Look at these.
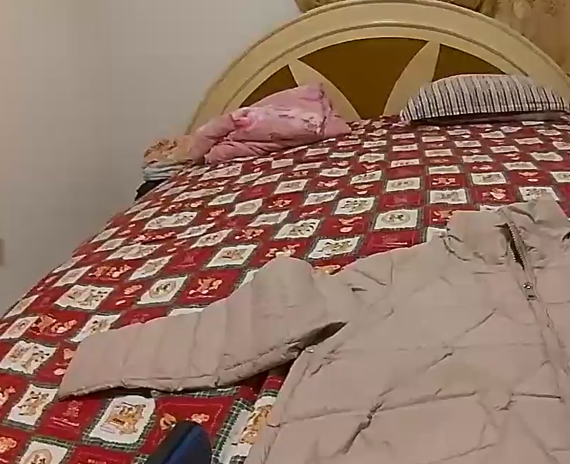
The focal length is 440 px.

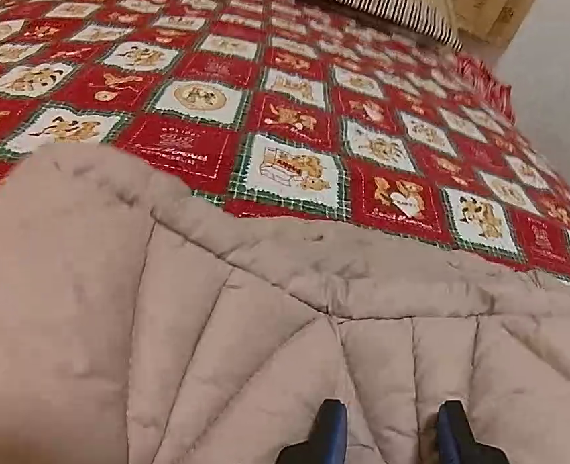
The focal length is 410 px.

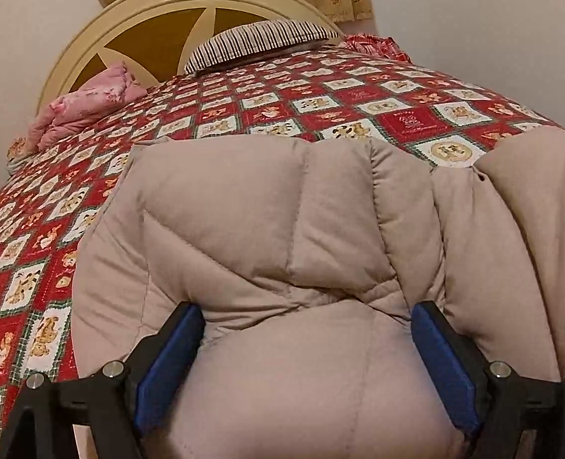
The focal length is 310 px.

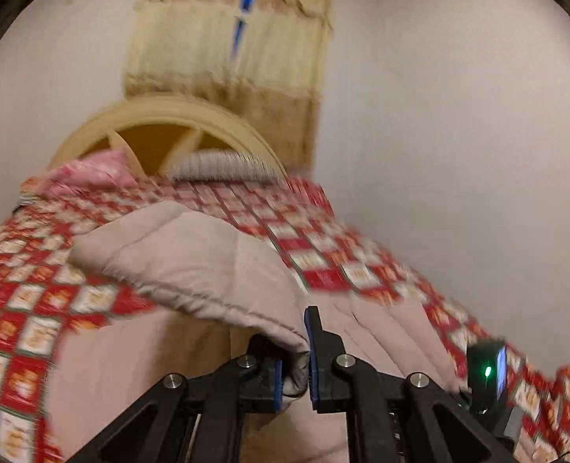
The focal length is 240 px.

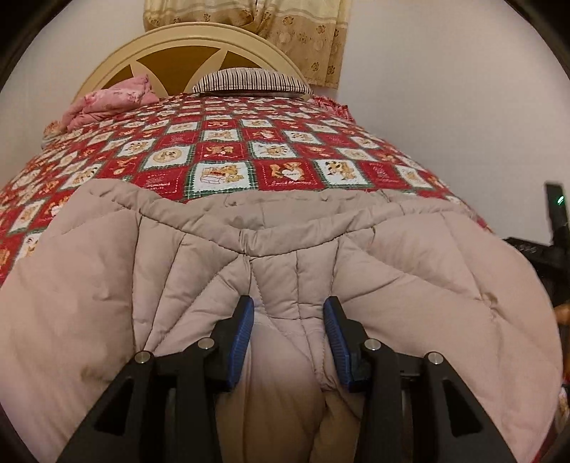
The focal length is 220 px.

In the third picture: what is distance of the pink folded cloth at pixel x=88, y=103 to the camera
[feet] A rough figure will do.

3

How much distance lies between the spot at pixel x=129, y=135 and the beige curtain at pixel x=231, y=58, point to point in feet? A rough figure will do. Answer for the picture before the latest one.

3

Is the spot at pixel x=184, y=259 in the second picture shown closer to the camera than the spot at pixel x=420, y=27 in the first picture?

yes

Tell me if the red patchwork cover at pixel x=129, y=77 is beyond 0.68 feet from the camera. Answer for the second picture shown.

yes

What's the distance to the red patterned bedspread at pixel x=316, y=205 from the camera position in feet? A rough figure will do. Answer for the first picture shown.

3

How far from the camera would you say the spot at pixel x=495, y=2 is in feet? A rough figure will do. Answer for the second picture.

4

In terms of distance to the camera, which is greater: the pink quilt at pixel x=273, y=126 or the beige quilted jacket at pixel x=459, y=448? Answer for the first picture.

pink quilt

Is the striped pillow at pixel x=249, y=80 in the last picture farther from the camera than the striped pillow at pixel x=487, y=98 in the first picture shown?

no

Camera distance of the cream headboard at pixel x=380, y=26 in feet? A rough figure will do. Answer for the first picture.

5

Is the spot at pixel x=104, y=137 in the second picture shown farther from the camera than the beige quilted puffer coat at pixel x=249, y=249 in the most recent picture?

yes

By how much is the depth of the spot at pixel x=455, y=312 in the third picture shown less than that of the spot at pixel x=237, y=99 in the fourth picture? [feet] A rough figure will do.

4

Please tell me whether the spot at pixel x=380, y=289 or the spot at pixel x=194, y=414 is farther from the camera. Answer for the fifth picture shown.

spot at pixel x=380, y=289

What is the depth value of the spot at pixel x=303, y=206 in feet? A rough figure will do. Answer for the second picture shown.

1

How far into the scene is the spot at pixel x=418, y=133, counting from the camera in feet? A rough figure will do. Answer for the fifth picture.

4

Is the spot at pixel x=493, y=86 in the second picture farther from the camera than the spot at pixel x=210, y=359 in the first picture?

yes

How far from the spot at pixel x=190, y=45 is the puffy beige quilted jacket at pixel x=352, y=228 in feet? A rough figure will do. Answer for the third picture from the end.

5

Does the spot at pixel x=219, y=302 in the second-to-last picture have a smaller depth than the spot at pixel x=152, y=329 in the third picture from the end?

yes

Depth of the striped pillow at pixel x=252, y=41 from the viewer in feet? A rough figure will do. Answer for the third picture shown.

3

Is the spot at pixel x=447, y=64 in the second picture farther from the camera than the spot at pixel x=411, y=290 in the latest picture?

yes

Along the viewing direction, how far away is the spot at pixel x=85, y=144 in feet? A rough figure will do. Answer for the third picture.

2

